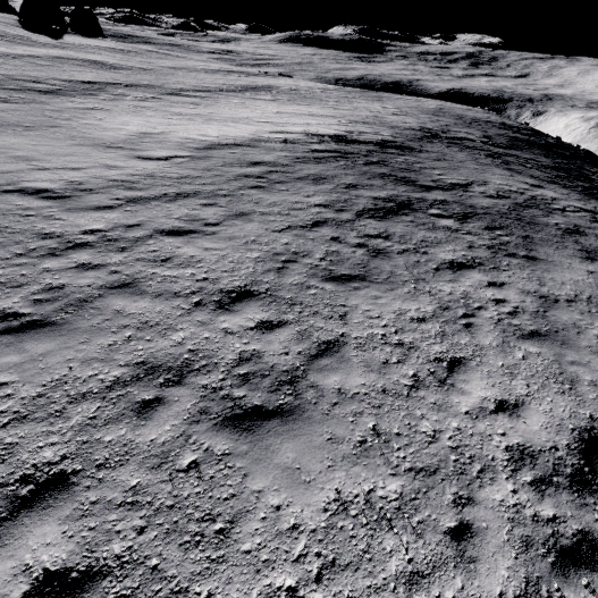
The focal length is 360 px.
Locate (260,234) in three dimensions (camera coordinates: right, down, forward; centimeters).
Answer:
(-97, -169, 953)

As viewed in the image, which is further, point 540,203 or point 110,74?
point 110,74

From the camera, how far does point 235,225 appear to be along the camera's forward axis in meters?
9.88

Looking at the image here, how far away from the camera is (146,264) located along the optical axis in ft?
26.1

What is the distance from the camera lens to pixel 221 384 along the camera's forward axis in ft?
17.8

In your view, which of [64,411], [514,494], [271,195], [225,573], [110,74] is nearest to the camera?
[225,573]

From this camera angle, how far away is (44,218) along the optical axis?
9.37 metres

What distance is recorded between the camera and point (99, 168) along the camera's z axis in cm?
1276

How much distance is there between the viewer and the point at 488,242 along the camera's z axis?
423 inches

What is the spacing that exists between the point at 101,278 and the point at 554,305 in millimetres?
9861

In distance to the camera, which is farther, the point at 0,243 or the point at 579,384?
the point at 0,243

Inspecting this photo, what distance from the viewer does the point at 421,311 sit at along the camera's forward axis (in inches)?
290

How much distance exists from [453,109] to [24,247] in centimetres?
3993

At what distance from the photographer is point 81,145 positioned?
14850 mm

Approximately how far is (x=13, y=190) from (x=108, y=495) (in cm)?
1015

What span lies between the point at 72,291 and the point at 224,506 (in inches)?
201

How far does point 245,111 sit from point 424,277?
20.8 metres

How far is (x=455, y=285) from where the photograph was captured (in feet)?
27.5

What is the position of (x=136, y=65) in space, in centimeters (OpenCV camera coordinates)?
(-1860, -2712, 4317)

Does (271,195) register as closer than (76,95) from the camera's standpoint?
Yes

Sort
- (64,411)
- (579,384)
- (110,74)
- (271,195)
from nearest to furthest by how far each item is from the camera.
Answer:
(64,411) → (579,384) → (271,195) → (110,74)

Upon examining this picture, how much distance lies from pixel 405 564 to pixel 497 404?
2.87 meters

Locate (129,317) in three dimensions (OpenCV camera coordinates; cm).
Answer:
(-290, 31, 651)
